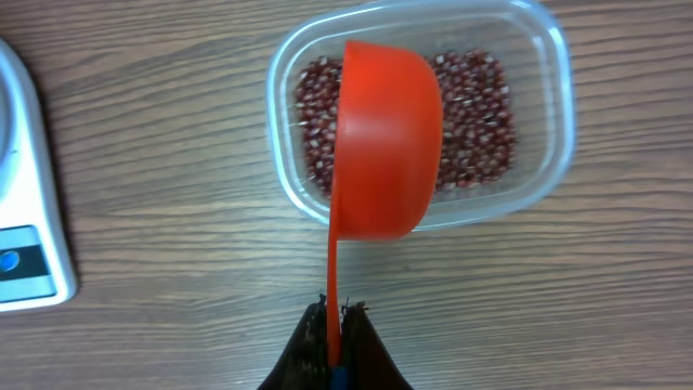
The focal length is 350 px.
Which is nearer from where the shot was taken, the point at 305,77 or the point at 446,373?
the point at 305,77

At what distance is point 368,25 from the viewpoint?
185mm

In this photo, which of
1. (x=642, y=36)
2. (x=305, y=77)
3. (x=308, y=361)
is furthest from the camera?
(x=642, y=36)

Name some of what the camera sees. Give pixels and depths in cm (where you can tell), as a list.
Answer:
- clear tub (541, 65)
- red scoop (386, 141): 9.3 cm

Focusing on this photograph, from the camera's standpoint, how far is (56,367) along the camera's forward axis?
10.89 inches

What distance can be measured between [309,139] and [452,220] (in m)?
0.096

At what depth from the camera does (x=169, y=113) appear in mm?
261

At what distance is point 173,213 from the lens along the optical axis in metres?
0.265

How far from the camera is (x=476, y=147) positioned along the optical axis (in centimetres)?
22.5

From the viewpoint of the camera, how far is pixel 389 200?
0.098 m

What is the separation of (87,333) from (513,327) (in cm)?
32.9

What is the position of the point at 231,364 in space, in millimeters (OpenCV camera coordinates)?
(-87, 133, 271)

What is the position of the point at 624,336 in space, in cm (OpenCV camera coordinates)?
(20.8, 10.6, 25.8)

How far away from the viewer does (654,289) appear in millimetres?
255

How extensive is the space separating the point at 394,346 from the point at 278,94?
199 millimetres

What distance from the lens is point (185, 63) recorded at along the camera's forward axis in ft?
0.847

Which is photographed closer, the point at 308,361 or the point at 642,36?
the point at 308,361

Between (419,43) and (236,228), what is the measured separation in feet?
0.591
